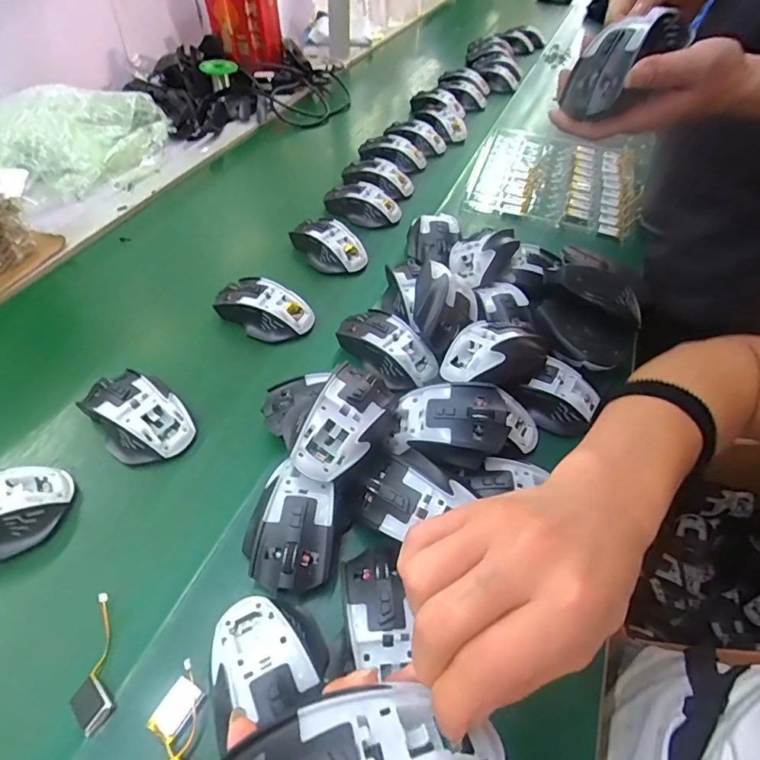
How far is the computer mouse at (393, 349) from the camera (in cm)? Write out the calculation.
Edges: (349, 316), (433, 382)
Actual span ≈ 11.1 cm
Span in pixels = √((433 − 349)² + (382 − 316)²) = 107 px
Focal length ≈ 490 px
Depth = focal length × actual span / span in pixels = 490 × 11.1 / 107 = 50.8 cm
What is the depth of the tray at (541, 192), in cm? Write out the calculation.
Edges: (473, 165), (641, 197)
Actual span ≈ 28.4 cm
Span in pixels = √((641 − 473)² + (197 − 165)²) = 171 px
Depth = focal length × actual span / span in pixels = 490 × 28.4 / 171 = 81.4 cm
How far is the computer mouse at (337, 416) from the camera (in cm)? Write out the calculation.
Edges: (377, 374), (320, 482)
Actual span ≈ 10.2 cm
Span in pixels = √((377 − 320)² + (482 − 374)²) = 122 px
Depth = focal length × actual span / span in pixels = 490 × 10.2 / 122 = 41.0 cm
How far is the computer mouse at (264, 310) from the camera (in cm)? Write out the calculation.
Edges: (228, 284), (305, 335)
Actual span ≈ 10.5 cm
Span in pixels = √((305 − 228)² + (335 − 284)²) = 92 px
Depth = focal length × actual span / span in pixels = 490 × 10.5 / 92 = 55.9 cm
